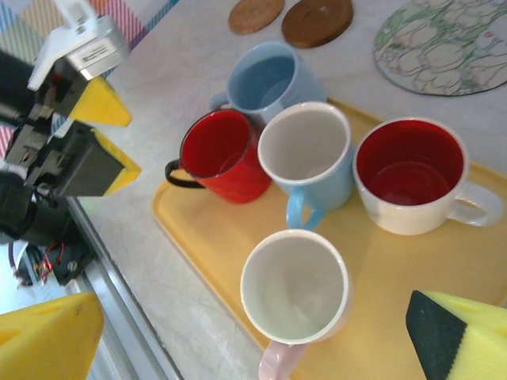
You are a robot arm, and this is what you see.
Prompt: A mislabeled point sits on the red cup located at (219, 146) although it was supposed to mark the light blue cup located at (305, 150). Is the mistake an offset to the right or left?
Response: left

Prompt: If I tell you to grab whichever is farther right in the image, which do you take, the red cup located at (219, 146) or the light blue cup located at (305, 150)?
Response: the light blue cup

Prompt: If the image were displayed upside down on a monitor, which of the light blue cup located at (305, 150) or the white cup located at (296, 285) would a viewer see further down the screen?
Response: the light blue cup

